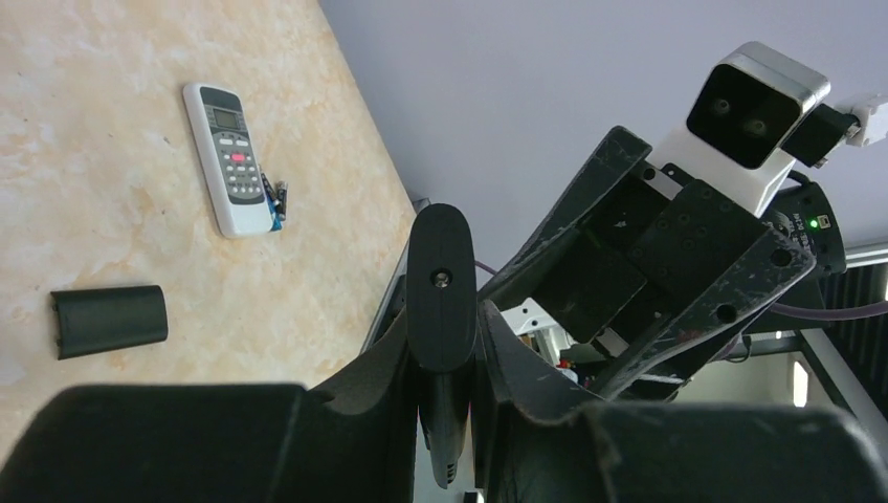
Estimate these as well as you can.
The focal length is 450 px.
> How far does the white remote extend at its longest?
Options: 71 millimetres | 132 millimetres | 38 millimetres
132 millimetres
> What's the range from the camera to the white remote?
Options: 197 millimetres | 385 millimetres
385 millimetres
